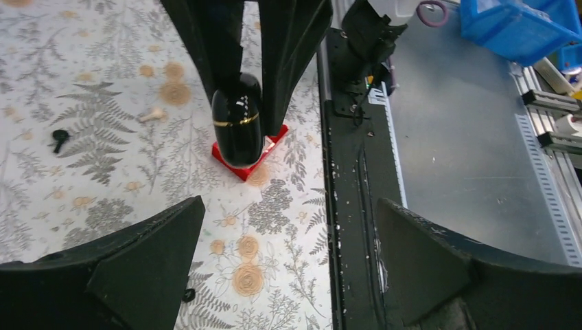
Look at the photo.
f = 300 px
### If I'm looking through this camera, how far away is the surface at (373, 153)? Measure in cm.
50.4

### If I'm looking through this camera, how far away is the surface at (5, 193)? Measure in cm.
33.7

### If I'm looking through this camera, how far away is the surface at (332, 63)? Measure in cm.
54.1

